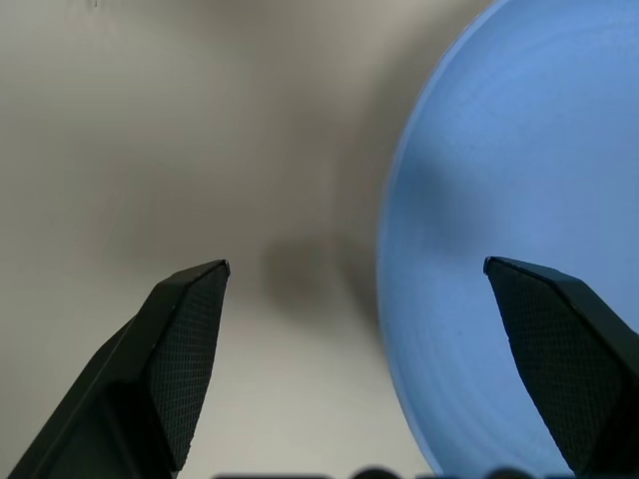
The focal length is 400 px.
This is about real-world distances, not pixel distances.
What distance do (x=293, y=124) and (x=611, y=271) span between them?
12.0cm

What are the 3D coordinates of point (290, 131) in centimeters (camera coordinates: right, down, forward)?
(-0.8, -3.6, 12.8)

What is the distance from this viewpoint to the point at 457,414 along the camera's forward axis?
12.6cm

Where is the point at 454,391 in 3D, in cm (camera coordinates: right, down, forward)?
(4.5, 4.8, 12.7)

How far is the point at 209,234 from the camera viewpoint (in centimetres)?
12.4

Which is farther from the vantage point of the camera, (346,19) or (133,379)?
(346,19)

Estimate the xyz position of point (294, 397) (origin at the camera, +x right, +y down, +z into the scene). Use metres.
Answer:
(-0.007, 0.050, 0.125)

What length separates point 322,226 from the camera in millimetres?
128

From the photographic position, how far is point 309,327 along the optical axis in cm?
12.7

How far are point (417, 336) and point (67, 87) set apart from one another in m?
0.136

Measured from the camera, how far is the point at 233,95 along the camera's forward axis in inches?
4.97

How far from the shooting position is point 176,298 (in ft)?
0.244

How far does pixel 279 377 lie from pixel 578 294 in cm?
8.6

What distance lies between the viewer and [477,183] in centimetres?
13.0

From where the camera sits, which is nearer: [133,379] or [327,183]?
[133,379]

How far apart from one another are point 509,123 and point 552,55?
3.0 centimetres

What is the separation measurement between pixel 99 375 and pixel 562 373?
8.1cm

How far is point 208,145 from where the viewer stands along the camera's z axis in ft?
0.411

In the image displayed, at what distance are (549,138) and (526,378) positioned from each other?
0.291ft

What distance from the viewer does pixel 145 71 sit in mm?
124
